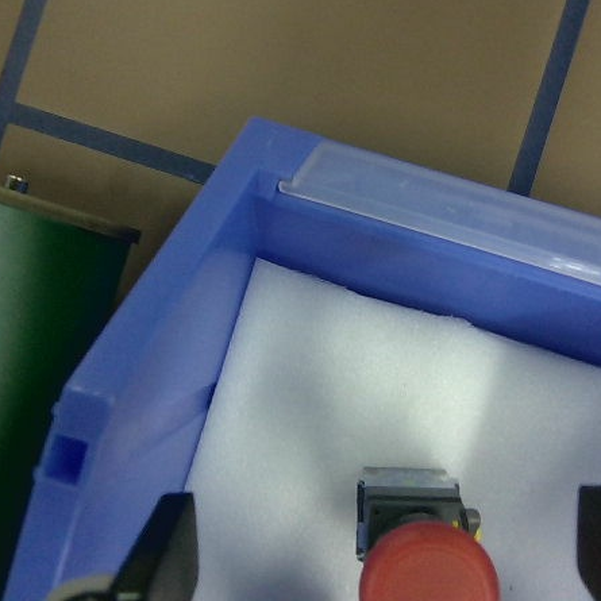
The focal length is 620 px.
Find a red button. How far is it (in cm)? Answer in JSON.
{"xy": [422, 561], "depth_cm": 17.1}
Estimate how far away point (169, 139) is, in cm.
28.2
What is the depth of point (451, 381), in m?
0.244
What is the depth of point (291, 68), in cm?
28.0
